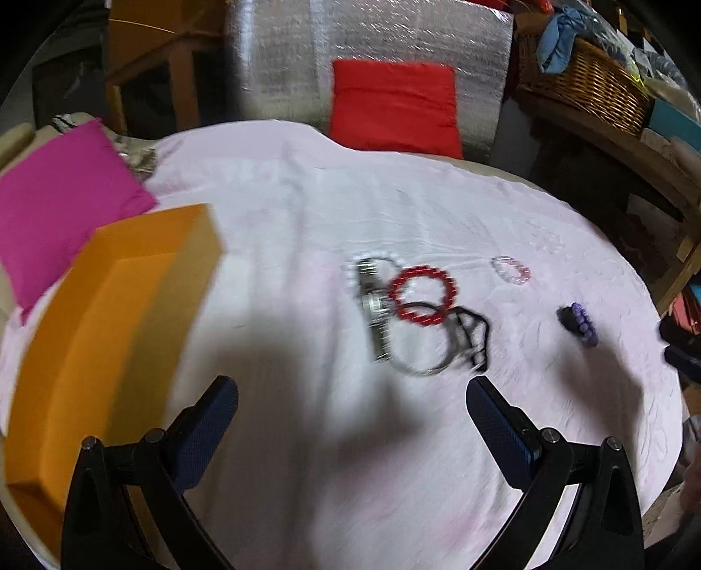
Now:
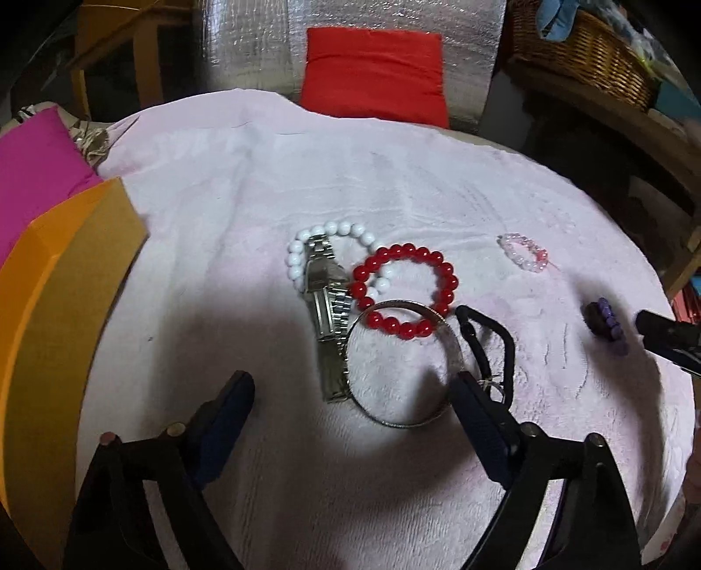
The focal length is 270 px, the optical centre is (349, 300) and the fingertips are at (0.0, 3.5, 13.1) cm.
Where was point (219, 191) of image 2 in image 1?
[280, 219]
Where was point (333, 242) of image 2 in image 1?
[376, 263]
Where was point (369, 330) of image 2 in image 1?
[401, 319]
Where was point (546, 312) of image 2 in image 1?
[524, 312]
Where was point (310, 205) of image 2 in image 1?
[355, 235]
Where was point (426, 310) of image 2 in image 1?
[436, 308]
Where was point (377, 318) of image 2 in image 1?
[405, 312]
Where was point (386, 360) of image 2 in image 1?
[411, 337]
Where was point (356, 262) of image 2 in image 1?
[391, 277]
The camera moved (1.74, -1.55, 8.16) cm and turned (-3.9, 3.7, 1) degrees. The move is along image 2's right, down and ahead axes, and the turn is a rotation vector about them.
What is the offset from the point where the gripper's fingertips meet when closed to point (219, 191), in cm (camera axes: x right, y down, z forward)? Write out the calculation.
Match in image 1: (280, 219)
Lens distortion: too large to triangulate
Estimated depth ≈ 22.9 cm
Right of the camera ≈ -12.9 cm
Down from the camera ≈ -10.9 cm
From the fingertips = (right, down, depth) - fingertips = (-12.9, -10.9, 22.9) - (0.0, 3.5, 13.1) = (-12.9, -14.4, 9.8) cm
Would the fingertips close on that exact spot? no
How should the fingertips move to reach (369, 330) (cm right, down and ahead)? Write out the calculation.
Match in image 1: (401, 319)
Lens distortion: small
Without the rotation = (401, 319) rotated by (3.9, -3.7, -1) degrees = (383, 300)
Parallax in y = 300 - 330 = -30 px
Pixels from centre = 300 - 300 = 0 px
Depth = (focal length * move down - pixels from centre * move ahead) / parallax = (270 * (-1.55) - 0 * 8.16) / (-30) = (-418.5 - 0) / (-30) = -418.5 / (-30) = 13.9 cm
Right of the camera = (x - centre x) * depth / focal length = (369 - 349) * 13.9 / 270 = 1.0 cm
Down from the camera = (y - centre y) * depth / focal length = (330 - 300) * 13.9 / 270 = 1.5 cm
From the fingertips = (right, down, depth) - fingertips = (1.0, 1.5, 13.9) - (0.0, 3.5, 13.1) = (1.0, -2.0, 0.8) cm
Would the fingertips close on that exact spot? maybe
